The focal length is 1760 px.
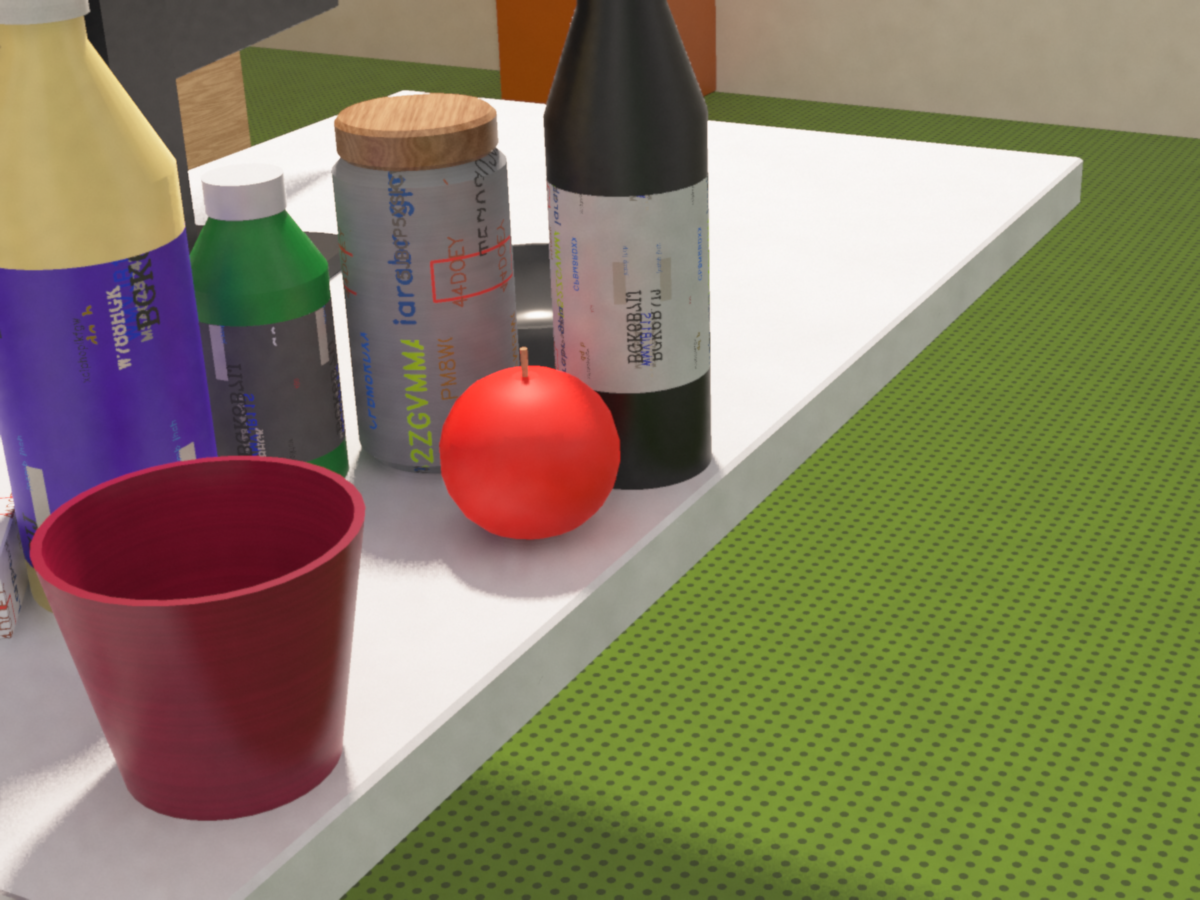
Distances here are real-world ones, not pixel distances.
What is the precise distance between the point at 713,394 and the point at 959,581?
118.5 cm

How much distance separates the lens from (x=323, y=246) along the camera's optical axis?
0.93 meters

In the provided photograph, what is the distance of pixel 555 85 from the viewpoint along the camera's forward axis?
0.63 m

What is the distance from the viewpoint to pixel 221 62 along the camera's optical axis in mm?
2538

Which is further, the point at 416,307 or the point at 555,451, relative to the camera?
the point at 416,307

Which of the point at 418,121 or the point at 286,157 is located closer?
the point at 418,121

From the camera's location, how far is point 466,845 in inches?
58.80

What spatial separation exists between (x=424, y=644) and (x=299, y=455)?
12.6 centimetres

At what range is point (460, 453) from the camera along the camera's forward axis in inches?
24.03

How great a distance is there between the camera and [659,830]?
150.3 cm

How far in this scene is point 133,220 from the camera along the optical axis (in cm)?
54.7

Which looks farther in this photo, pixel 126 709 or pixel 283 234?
pixel 283 234

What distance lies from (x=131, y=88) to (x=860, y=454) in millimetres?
1477

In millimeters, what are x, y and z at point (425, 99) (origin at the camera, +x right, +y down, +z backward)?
(-67, -134, -675)

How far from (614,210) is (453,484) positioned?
4.43 inches

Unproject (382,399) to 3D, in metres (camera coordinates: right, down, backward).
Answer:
(-0.083, -0.019, -0.677)

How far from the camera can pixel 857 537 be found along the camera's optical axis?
197.8 centimetres
